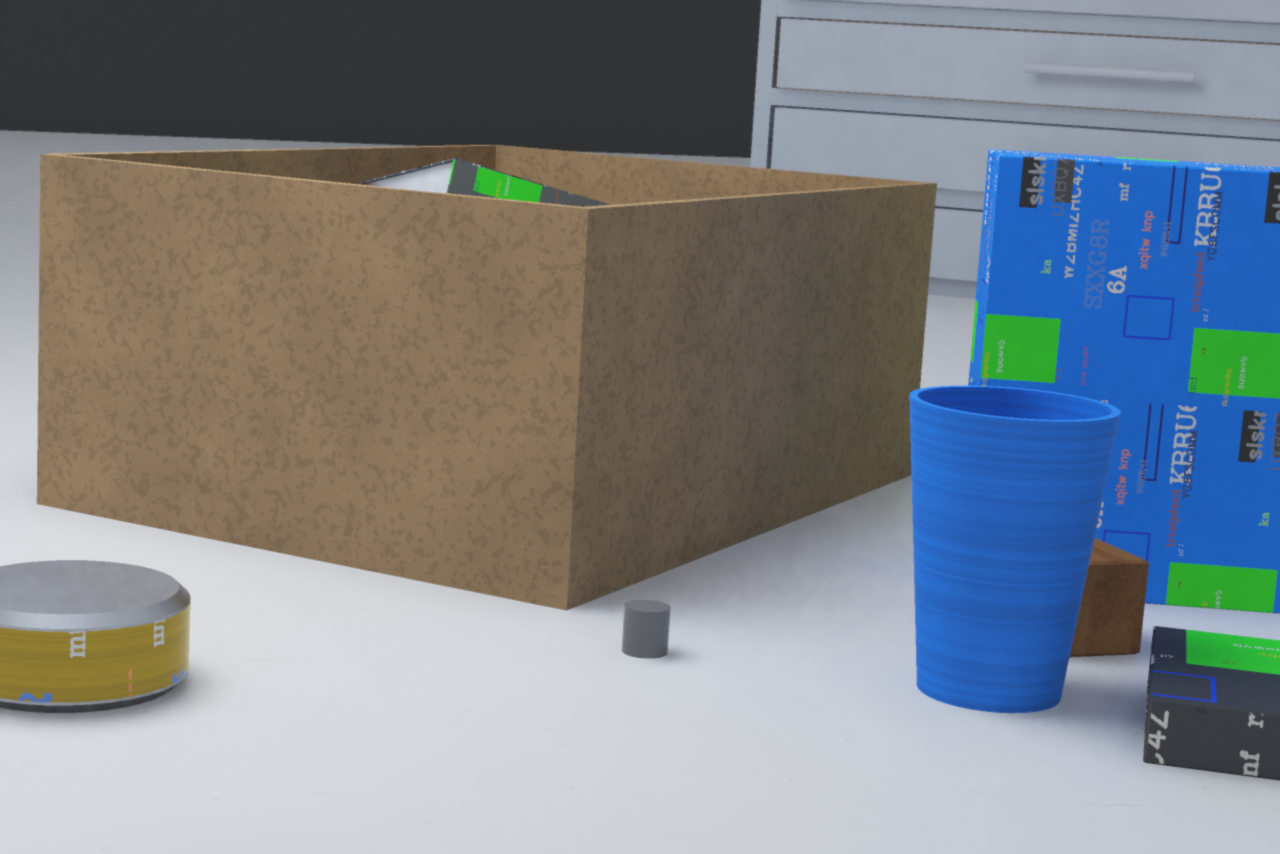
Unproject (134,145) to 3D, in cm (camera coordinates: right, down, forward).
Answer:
(-94.8, -52.8, 404.0)

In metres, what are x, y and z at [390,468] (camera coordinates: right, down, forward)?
(-0.110, 0.018, 0.947)

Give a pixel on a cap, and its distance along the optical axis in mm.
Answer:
[646, 629], 845 mm

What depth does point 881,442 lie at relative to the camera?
3.965 ft

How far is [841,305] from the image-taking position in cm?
113.1

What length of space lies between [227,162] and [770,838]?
59.9cm

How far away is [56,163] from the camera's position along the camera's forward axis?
1017mm

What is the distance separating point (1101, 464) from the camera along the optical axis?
0.793m

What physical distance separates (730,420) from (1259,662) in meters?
0.307

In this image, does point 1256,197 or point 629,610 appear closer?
point 629,610

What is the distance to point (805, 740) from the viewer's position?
0.758 meters

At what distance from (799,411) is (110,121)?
138.24 inches

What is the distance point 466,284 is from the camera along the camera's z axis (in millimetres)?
916

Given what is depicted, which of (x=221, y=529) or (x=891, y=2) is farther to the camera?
(x=891, y=2)

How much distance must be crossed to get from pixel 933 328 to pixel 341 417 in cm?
108.9

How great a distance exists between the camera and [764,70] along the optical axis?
7.485 ft

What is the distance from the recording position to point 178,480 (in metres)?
1.006

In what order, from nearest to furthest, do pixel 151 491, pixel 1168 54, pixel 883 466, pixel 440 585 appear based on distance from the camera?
pixel 440 585 < pixel 151 491 < pixel 883 466 < pixel 1168 54
